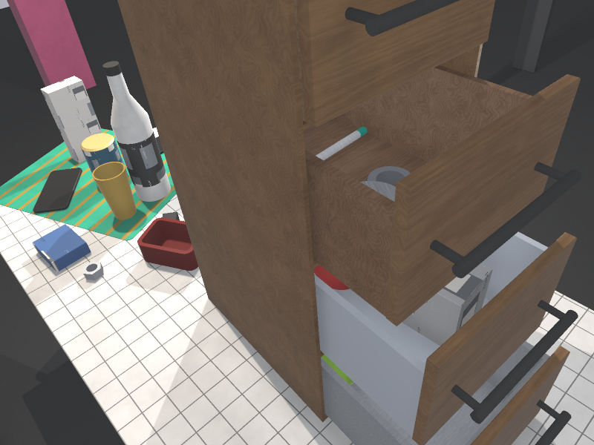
### Need depth of the phone @ (58,190) from the camera.
Roughly 1114mm.

### what is distance of the tray @ (168,238) to the camera
Depth: 969mm.

### Judging from the image, how far is pixel (266,58) from the nut @ (93,271)?
Around 688mm, point to point.

### Next: the bottle @ (136,139) or pixel (266,58), which is closer to the camera?
Going with pixel (266,58).

### Tell me the distance between the camera and the nut @ (93,271).
Around 895mm.

